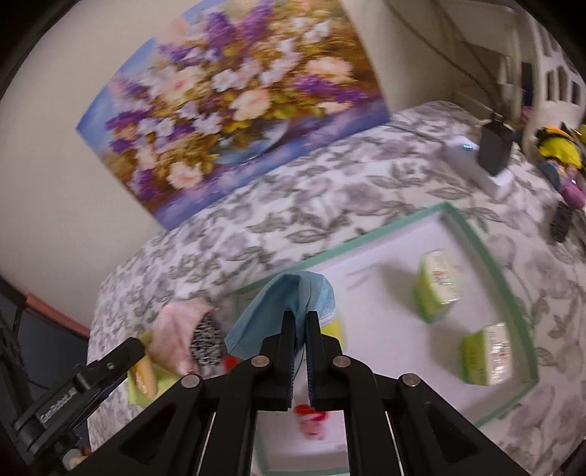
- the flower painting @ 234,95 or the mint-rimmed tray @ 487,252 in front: mint-rimmed tray
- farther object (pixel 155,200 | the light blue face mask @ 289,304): pixel 155,200
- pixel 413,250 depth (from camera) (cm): 23.7
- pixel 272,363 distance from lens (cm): 7.6
